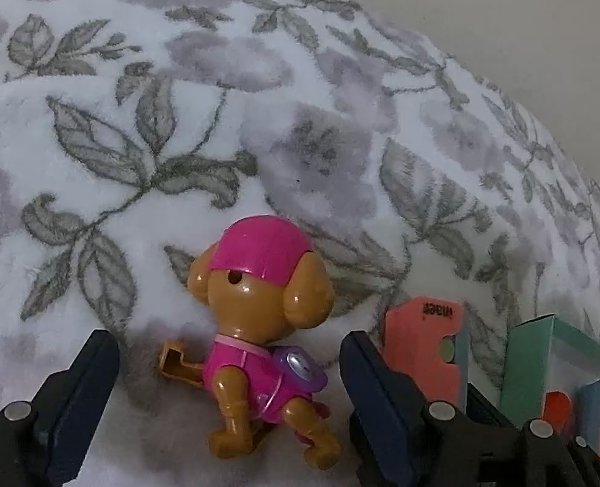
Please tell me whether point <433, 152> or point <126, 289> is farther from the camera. point <433, 152>
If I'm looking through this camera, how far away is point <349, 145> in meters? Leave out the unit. 0.167
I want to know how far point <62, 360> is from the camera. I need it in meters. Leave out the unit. 0.101
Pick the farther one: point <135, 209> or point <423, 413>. point <135, 209>
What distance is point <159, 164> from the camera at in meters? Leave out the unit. 0.140
